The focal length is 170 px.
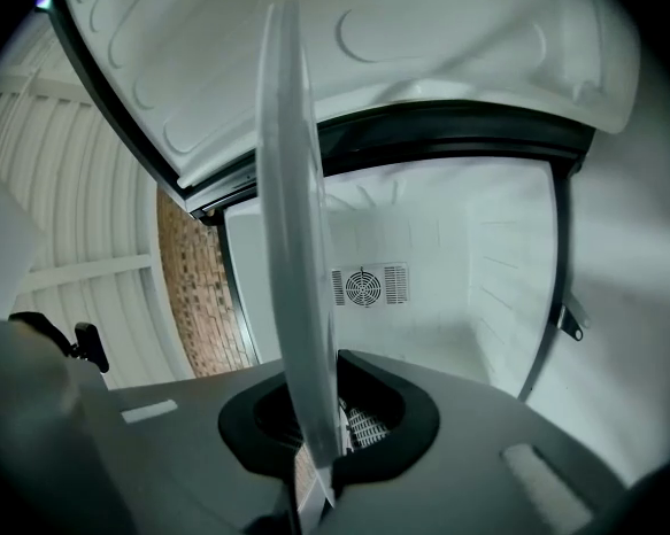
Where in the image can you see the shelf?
(295, 265)

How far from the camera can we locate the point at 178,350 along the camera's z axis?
1079 millimetres

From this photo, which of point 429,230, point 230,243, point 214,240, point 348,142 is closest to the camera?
point 348,142

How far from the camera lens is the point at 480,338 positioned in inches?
11.63

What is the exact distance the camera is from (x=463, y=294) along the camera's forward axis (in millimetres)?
341

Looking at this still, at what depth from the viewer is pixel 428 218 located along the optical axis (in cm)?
33.8

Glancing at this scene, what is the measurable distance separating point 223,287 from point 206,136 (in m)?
0.813

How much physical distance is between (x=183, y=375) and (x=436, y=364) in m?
2.076

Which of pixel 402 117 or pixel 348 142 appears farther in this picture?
pixel 348 142

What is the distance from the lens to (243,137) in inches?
4.26

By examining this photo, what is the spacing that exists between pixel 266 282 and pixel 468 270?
415mm

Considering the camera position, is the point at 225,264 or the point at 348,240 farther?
the point at 348,240

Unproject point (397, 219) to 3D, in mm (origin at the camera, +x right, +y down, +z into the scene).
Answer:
(134, -103, 357)

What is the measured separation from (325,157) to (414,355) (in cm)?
46.1

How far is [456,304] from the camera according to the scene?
350mm

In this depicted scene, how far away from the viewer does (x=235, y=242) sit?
234mm

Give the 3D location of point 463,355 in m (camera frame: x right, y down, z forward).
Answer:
(0.306, 0.207, 0.332)

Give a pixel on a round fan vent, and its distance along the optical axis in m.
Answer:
(363, 286), 0.402 m

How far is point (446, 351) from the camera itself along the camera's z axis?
0.360m
